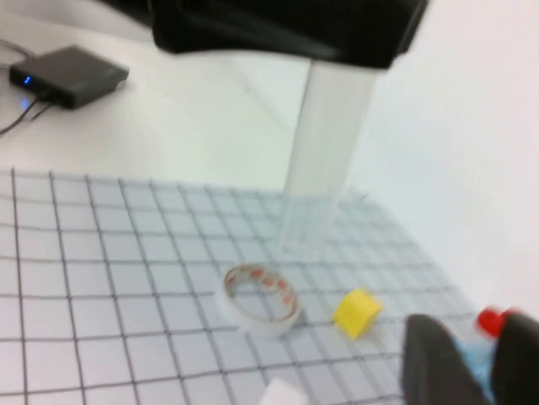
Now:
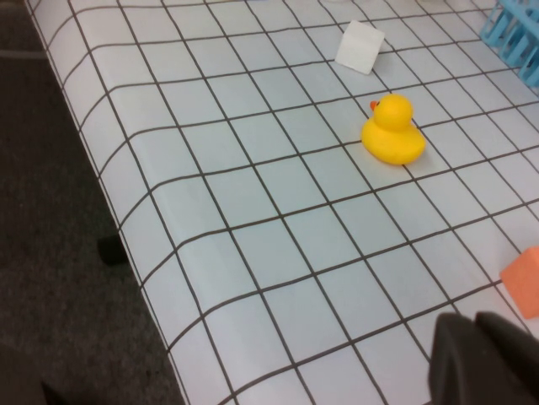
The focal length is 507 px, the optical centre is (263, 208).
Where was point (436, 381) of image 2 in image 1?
on the gripper
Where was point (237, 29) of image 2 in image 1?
[148, 370]
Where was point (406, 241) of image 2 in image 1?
out of view
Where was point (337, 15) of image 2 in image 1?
[264, 353]
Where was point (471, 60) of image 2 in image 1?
out of view
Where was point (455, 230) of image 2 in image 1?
out of view
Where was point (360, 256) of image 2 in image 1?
out of view
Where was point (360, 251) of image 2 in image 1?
out of view
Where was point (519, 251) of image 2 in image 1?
out of view
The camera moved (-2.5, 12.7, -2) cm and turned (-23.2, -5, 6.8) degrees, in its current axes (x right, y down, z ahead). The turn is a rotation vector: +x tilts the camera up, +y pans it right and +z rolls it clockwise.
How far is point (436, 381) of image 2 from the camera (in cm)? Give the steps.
Match in image 1: it moves with the camera, so can't triangulate
Depth ≈ 11.1 cm
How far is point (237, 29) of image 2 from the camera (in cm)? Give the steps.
Match in image 1: (148, 370)
Lens distortion: small
With the camera's turn undone = (148, 370) rotated by (23.2, 5, -6.8) degrees = (205, 168)
Parallax in y = 168 - 29 = 139 px
Pixels from centre = 168 - 208 = -40 px
Depth = (focal length * move down - pixels from centre * move ahead) / parallax = (507 * 12.7 - (-40) * (-2)) / 139 = (6438.9 - 80) / 139 = 6358.9 / 139 = 45.7 cm
